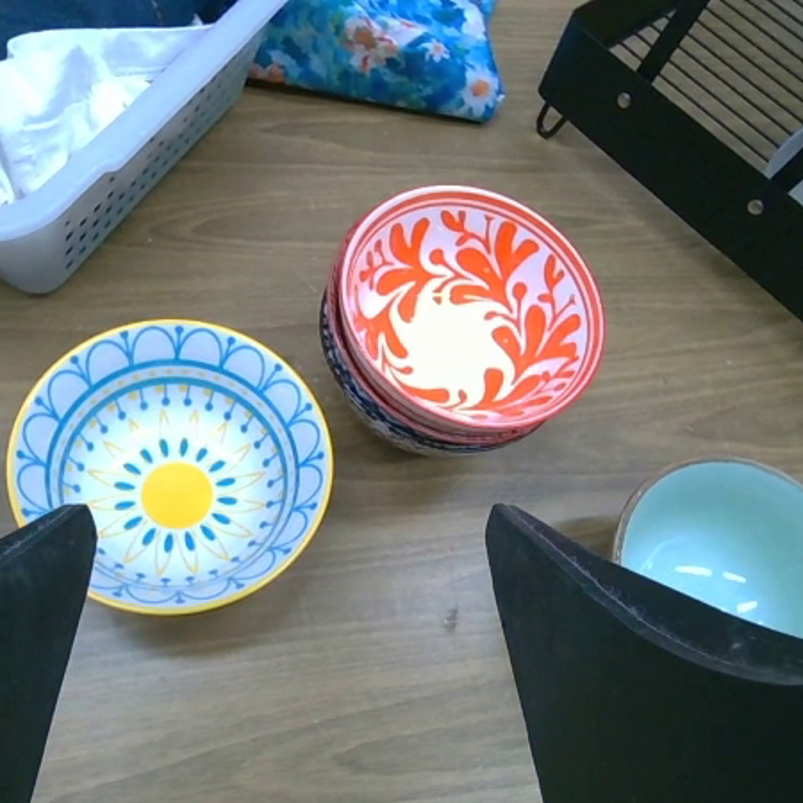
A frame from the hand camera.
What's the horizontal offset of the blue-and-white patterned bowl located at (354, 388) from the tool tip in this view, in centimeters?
Should be 2 cm to the right.
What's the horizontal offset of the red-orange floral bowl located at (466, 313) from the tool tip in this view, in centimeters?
Should be 8 cm to the right.
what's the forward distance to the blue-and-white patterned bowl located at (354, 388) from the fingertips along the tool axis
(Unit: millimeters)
122 mm from the fingertips.
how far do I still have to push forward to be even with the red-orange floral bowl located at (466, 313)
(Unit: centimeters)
18 cm from the fingertips.
